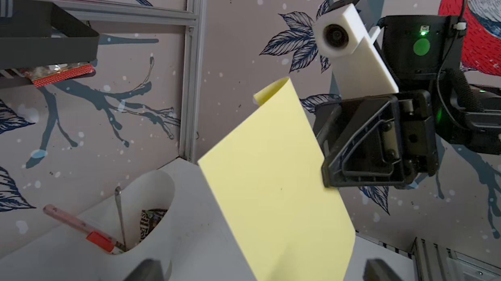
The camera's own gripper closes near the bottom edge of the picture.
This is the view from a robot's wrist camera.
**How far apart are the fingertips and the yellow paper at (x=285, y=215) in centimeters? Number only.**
4.7

